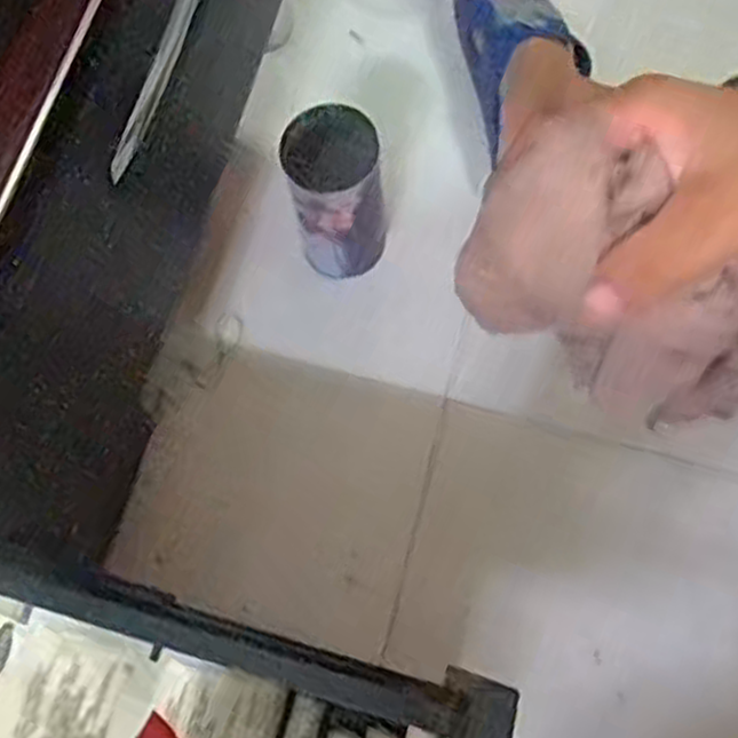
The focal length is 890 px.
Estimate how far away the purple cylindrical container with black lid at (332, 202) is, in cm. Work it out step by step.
Endpoints: (323, 104), (343, 279)
True span ≈ 13.4 cm
Apparent span = √((343 − 323)² + (279 − 104)²) = 176 px
Depth = focal length × true span ÷ apparent span = 890 × 13.4 ÷ 176 = 67.8 cm
